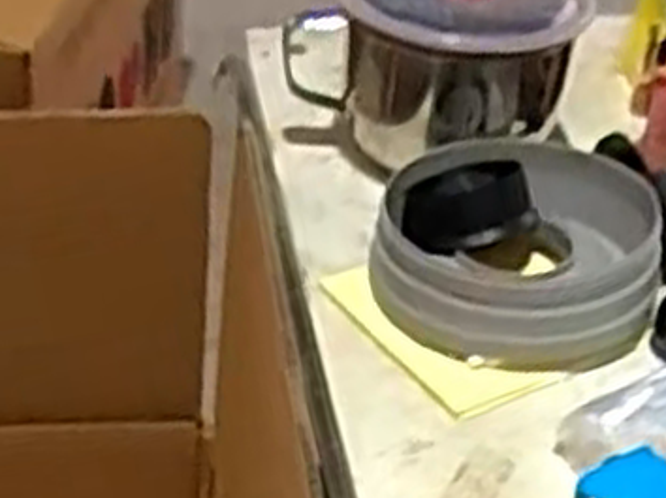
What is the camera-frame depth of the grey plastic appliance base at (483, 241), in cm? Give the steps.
Opposite edges: (367, 254), (661, 254)
True size across the line of sight ~ 16.5 cm
Apparent size = 661 - 367 = 294 px
Focal length ~ 1420 px
Distance from the camera = focal length * true size / apparent size = 1420 * 16.5 / 294 = 79.7 cm
